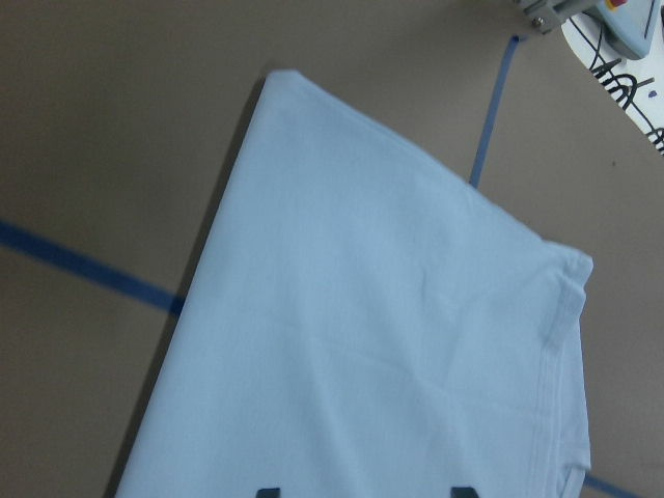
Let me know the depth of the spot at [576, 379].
Looks like 41.6 centimeters.
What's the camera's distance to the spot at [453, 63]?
That's 38.3 centimeters.
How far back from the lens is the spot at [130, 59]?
The spot at [130, 59] sits about 24.3 centimeters away.
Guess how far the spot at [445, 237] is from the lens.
I'd say 35.2 centimeters.
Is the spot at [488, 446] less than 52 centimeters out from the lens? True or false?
True
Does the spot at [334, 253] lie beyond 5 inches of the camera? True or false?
True
